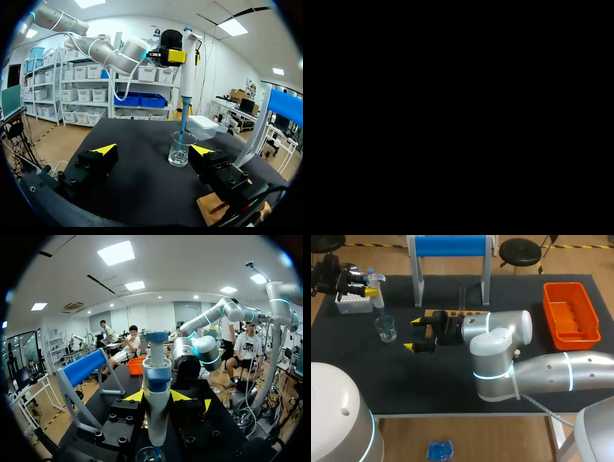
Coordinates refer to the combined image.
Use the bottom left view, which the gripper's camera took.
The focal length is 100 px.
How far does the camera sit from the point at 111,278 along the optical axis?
1.918 metres

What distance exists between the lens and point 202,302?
16.722 feet

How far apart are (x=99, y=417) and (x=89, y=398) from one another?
5.579ft

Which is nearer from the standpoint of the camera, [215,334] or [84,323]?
[215,334]

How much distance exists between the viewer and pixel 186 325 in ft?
2.551

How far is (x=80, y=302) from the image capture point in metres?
2.769

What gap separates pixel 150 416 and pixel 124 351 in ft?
8.214

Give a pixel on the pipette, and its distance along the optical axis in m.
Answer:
(156,391), 0.083 m

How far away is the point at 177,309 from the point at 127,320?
291.4 cm

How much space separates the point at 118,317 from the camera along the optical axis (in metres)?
5.317

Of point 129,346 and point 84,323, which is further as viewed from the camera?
point 84,323

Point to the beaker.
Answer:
(150, 455)

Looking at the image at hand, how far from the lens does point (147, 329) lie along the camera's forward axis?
17.806 ft

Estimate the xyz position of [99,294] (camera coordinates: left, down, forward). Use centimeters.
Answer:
(201.3, -211.9, 268.9)

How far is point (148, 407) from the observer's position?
9.0 cm

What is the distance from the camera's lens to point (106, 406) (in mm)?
412

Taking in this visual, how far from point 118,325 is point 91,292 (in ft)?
10.348

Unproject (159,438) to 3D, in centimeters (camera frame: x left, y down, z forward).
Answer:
(-0.4, 11.5, 9.8)

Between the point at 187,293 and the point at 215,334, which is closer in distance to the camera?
the point at 215,334
